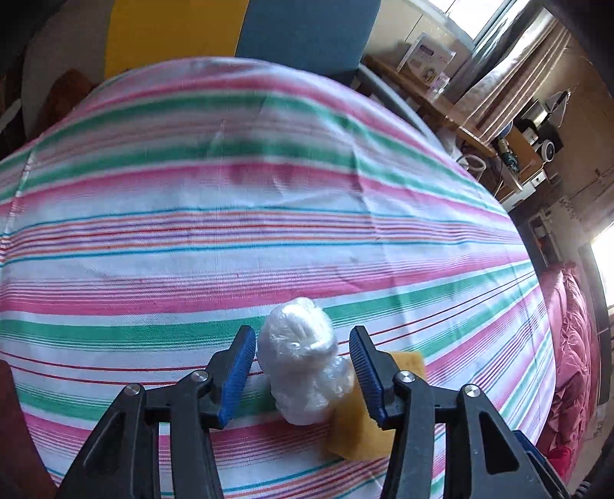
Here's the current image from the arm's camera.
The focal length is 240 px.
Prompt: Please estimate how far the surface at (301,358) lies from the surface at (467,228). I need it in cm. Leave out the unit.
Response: 30.2

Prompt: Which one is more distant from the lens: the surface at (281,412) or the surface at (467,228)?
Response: surface at (467,228)

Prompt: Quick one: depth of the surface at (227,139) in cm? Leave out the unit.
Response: 15.9

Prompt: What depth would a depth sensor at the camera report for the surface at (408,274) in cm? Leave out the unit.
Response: 19.0

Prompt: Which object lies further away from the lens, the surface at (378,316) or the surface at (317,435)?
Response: surface at (378,316)

